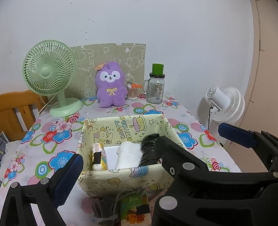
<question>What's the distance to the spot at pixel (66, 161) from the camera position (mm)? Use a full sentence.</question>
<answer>In camera coordinates, the spot at pixel (66, 161) has a depth of 277 mm.</answer>
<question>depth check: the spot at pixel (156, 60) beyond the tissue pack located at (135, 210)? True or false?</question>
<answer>true</answer>
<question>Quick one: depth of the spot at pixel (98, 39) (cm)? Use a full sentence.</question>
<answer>In this image, the depth of the spot at pixel (98, 39) is roughly 51.9 cm.</answer>
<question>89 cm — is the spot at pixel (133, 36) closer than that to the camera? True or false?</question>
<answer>true</answer>
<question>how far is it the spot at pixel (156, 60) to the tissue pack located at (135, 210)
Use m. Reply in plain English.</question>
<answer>Straight-line distance, the spot at pixel (156, 60) to the tissue pack located at (135, 210): 0.670 m.</answer>
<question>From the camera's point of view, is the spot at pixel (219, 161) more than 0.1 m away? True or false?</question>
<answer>true</answer>
